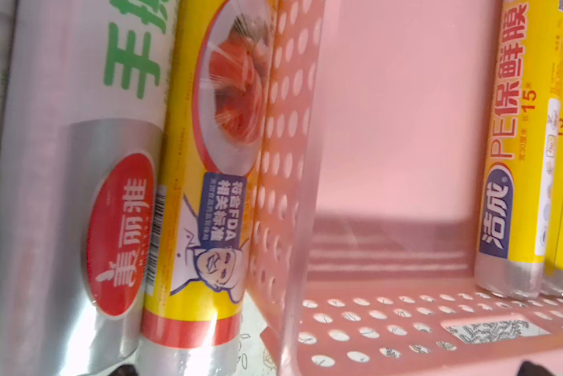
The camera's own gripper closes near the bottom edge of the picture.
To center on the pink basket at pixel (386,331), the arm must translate right.
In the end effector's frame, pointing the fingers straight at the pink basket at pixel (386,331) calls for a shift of 0.020 metres to the right and 0.048 metres down.
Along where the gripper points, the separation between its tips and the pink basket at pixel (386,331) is 0.052 metres.
